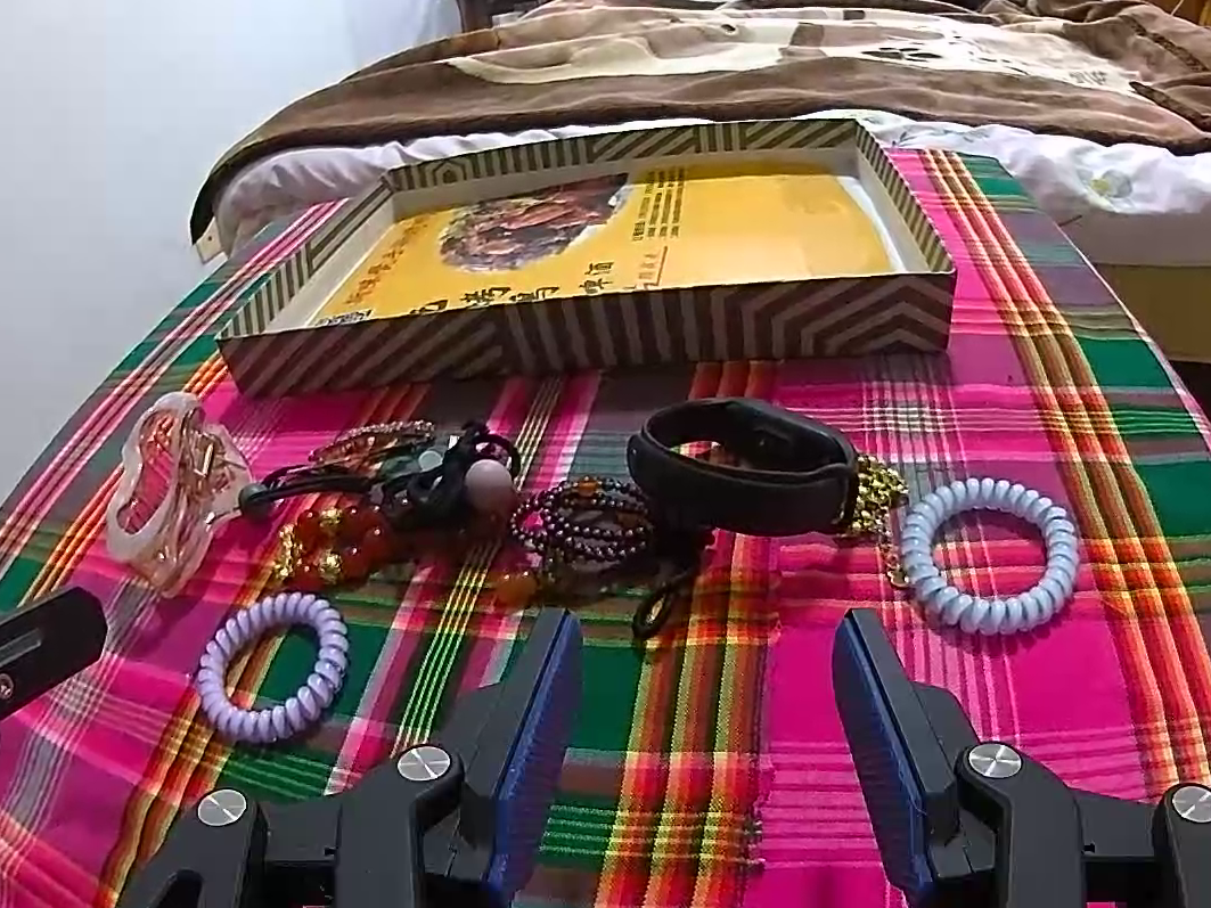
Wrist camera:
A gripper closing on the black wristband needs an opening of about 62 millimeters.
distance from the striped tray at pixel <273, 353> to the black wristband at pixel <799, 476> is roughly 236 millimeters
When the black wristband and the striped tray are compared by distance to the camera, the closer is the black wristband.
